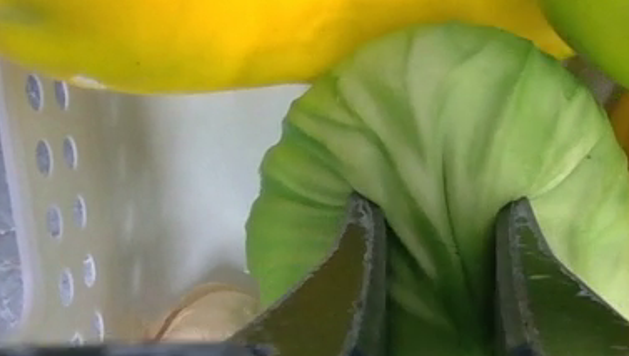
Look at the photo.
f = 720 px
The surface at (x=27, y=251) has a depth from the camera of 16.5 cm.
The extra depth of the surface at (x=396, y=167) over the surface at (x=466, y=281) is 3.0 cm.
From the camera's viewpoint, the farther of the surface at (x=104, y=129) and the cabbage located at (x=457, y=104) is the surface at (x=104, y=129).
